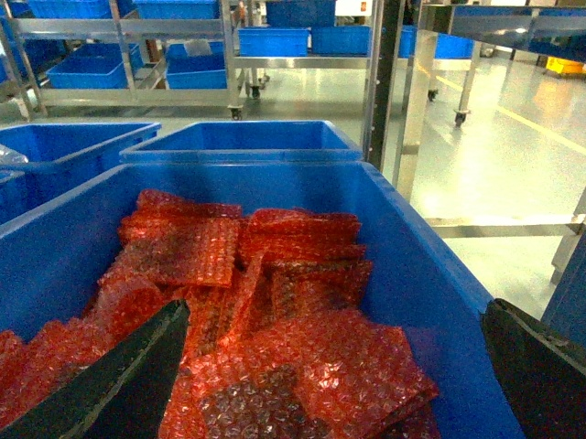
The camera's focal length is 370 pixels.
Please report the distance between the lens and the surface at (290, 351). 0.259 m.
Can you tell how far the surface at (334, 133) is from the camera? 0.736 m.
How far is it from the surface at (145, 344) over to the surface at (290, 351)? 0.193 m.
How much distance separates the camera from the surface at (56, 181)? 0.527 m.
